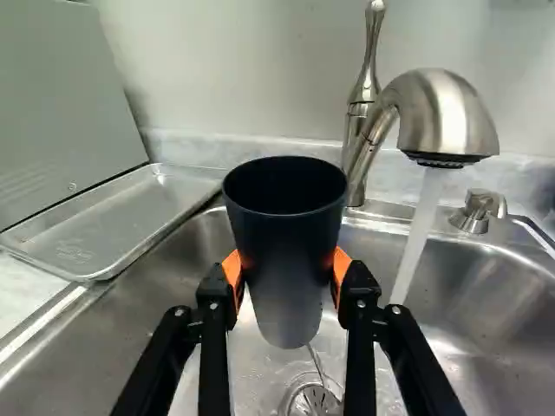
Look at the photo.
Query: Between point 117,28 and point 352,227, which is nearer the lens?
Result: point 352,227
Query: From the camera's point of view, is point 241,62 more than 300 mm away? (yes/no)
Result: yes
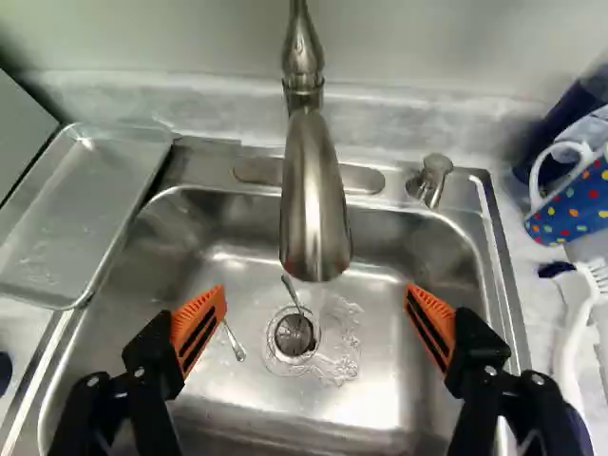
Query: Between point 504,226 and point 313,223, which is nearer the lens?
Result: point 313,223
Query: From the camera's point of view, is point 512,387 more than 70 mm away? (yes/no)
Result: yes
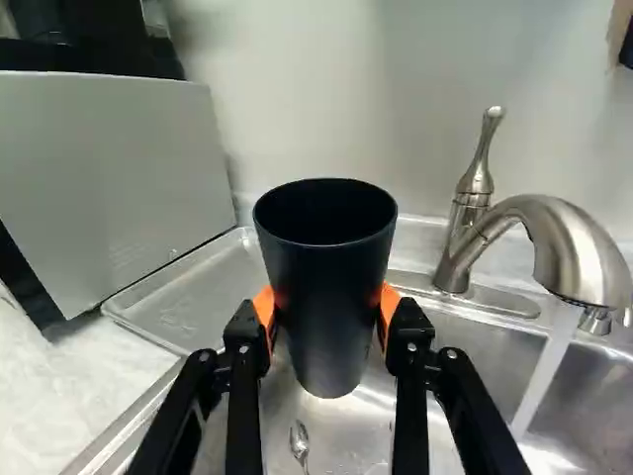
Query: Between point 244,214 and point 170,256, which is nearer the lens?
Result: point 170,256
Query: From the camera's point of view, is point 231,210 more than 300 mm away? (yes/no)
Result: yes
